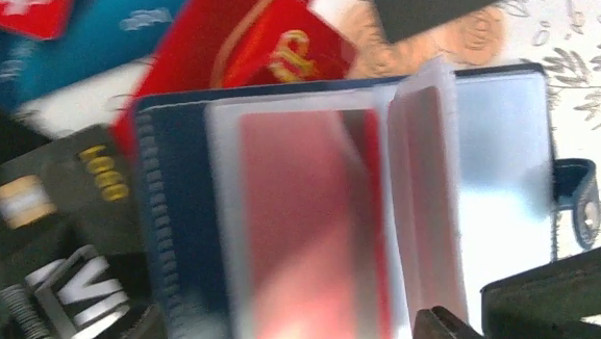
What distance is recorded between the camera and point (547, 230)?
0.583ft

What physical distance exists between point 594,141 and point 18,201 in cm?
21.9

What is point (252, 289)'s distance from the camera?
120 millimetres

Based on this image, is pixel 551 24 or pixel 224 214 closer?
pixel 224 214

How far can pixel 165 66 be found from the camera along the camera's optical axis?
0.125 metres

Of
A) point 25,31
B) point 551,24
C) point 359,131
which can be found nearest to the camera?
point 25,31

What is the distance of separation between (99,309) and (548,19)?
195 mm

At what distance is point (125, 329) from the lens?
0.254ft

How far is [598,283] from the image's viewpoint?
0.291ft

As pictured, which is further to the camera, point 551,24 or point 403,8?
point 551,24

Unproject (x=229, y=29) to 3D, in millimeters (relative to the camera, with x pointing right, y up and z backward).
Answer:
(-21, 41, -132)

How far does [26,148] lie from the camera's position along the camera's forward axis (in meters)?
0.113

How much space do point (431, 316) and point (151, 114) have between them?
3.16 inches

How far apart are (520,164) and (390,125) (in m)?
0.065

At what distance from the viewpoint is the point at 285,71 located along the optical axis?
14.0 centimetres

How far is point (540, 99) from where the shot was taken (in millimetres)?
173

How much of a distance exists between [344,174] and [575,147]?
123mm

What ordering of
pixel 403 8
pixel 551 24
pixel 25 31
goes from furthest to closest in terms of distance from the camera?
1. pixel 551 24
2. pixel 403 8
3. pixel 25 31

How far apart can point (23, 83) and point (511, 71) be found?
0.159m

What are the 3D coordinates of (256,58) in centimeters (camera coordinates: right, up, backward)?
(-1.3, 3.4, -13.6)

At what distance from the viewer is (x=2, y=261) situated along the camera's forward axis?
0.360 ft

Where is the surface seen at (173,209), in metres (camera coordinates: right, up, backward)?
(-0.033, -0.010, -0.115)
